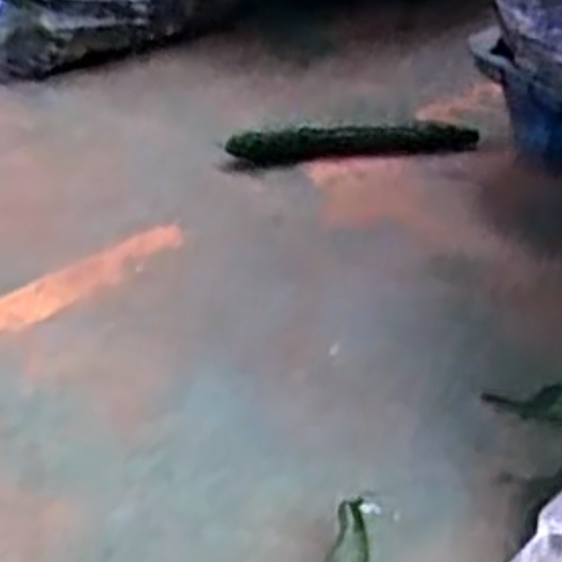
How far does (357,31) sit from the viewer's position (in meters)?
2.026

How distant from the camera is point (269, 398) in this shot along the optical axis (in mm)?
1129

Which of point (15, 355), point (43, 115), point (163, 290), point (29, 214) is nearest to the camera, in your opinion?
point (15, 355)

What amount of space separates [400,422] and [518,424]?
0.108 m

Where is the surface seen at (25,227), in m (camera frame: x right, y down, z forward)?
(-0.334, -0.070, 1.487)

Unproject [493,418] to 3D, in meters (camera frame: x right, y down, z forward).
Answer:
(0.196, 0.127, 1.101)

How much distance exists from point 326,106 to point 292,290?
0.498m

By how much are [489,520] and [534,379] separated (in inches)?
9.25

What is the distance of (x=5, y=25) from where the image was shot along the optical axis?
5.717 feet

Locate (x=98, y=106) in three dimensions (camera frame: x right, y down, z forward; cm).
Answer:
(-26.4, -25.3, 165.4)

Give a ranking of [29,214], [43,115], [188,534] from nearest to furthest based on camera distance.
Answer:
[188,534], [29,214], [43,115]

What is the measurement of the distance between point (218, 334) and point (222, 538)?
1.034 feet

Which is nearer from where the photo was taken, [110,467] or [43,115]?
[110,467]

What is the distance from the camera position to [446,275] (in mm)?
1372

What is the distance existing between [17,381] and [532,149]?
727 mm

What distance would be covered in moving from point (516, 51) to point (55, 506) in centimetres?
76.2

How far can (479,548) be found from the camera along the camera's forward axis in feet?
3.262

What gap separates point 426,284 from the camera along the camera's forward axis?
1361 millimetres

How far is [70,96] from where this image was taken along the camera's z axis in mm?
1704

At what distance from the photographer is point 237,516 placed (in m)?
0.997

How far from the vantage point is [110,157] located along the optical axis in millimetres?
1546

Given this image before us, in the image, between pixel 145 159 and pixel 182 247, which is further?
pixel 145 159
